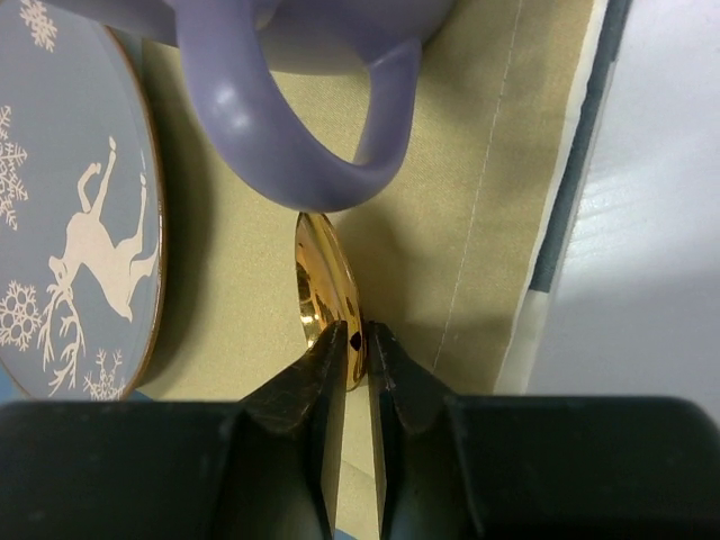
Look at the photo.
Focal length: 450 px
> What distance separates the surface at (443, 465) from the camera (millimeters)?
39 millimeters
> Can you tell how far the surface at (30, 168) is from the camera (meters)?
0.247 meters
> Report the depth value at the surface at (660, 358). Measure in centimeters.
10.9 centimeters
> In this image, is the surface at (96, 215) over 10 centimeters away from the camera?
yes
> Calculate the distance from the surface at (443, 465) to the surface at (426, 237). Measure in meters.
0.102 meters
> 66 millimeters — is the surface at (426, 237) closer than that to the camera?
no
